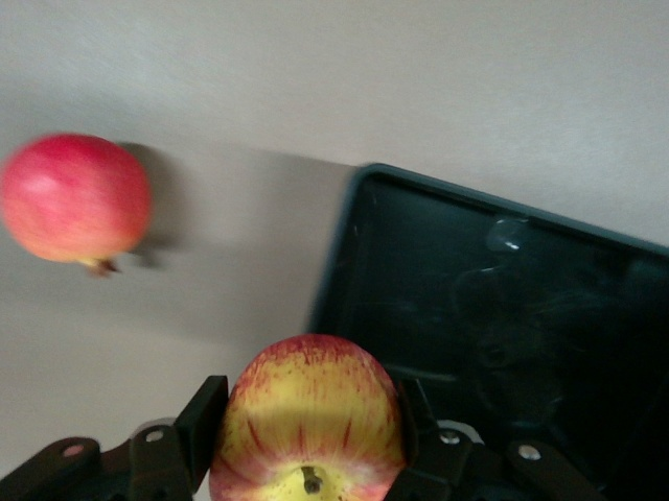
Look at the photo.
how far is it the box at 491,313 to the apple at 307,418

23.0 centimeters.

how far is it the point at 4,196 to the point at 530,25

32.8 centimeters.

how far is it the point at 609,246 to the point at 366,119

20.5 centimeters.

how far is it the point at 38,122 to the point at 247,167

14.1 centimeters.

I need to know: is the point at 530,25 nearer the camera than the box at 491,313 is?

Yep.

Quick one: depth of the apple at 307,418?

12.2 centimeters.

